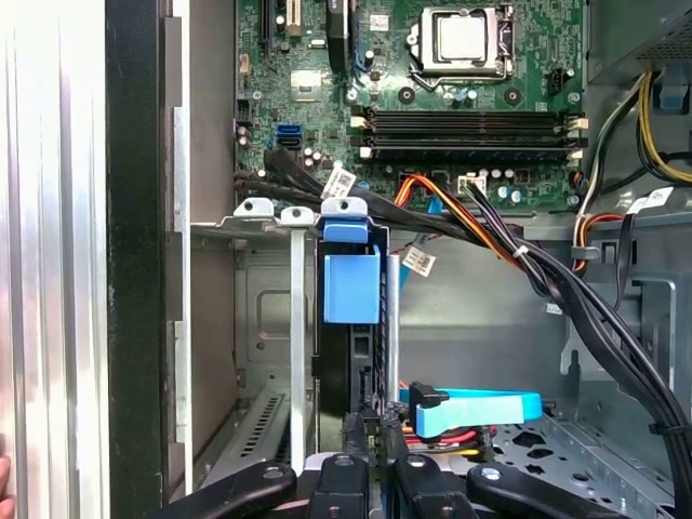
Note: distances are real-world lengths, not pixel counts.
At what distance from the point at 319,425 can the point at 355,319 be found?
45 millimetres

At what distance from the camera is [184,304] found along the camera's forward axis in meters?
0.15

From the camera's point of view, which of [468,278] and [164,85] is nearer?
[164,85]

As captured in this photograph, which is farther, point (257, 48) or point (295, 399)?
point (257, 48)

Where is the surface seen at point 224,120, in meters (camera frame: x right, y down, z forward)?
(-0.079, -0.093, 0.275)

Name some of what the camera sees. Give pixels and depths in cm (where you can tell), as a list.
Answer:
- drive cage (291,324)
- disk (353,357): 16.9 cm

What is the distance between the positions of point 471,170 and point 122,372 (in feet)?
0.80

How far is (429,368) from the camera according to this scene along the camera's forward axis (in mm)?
323

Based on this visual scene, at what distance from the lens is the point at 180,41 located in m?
0.15

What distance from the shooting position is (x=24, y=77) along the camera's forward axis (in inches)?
12.49

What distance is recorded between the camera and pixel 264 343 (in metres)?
0.32

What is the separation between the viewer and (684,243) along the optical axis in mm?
210

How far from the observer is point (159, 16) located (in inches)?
5.67

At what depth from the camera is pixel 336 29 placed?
0.769 ft

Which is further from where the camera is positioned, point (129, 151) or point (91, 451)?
point (91, 451)

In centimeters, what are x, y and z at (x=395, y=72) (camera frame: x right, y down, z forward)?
(3.5, -13.5, 30.1)

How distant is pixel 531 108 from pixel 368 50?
123 millimetres

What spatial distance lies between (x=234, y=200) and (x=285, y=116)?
7.0 cm
